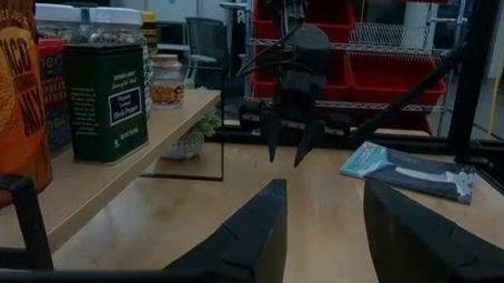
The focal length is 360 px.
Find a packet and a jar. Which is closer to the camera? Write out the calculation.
Packet: pixel (13, 153), depth ≈ 18.9 cm
Jar: pixel (167, 82), depth ≈ 40.3 cm
Compare the depths: 18.9 < 40.3
Closer to the camera: packet
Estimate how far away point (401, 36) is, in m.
2.205
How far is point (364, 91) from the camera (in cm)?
209.2
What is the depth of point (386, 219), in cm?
8.6
